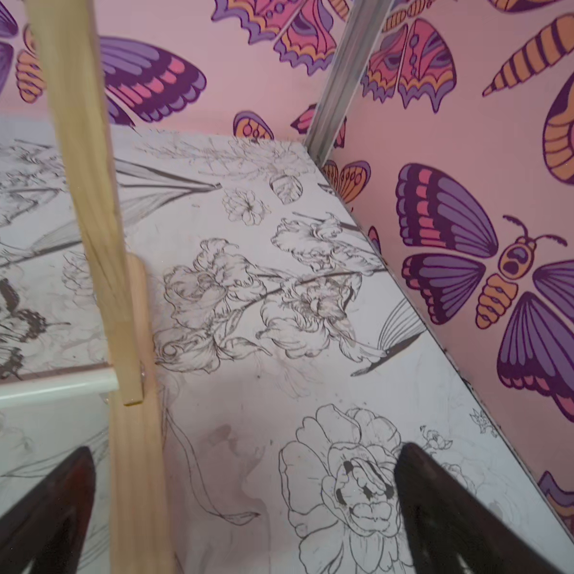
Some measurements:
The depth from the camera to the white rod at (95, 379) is 0.193 metres.
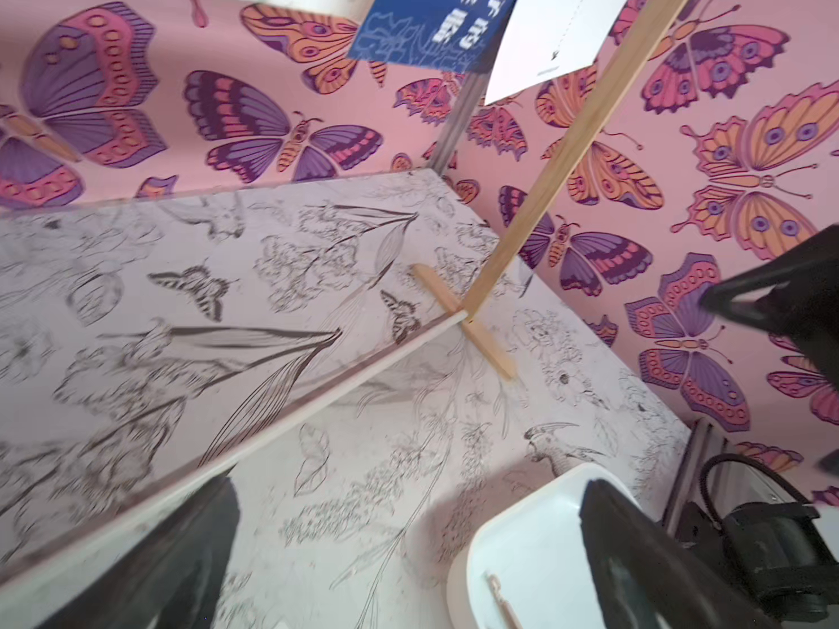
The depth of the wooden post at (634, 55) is 0.340 metres.
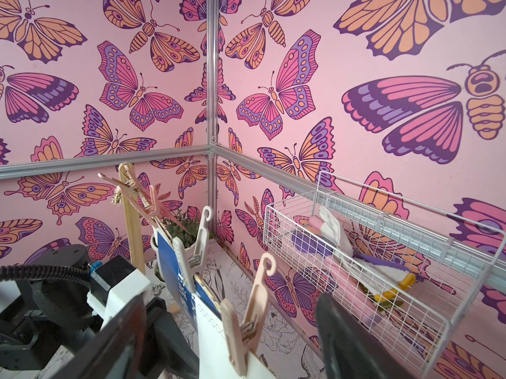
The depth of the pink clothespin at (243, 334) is 0.142 metres.
